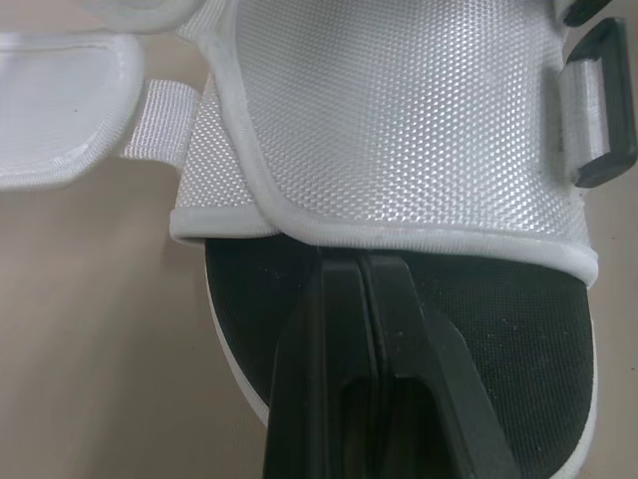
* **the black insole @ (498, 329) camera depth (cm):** 8.7
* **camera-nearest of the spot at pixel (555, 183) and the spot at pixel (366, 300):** spot at pixel (366, 300)
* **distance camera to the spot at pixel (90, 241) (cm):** 13.5
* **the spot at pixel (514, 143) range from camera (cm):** 9.0
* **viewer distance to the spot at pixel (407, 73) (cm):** 9.5
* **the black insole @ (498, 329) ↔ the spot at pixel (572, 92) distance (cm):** 5.6
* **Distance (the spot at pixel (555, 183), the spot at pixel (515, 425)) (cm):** 5.5
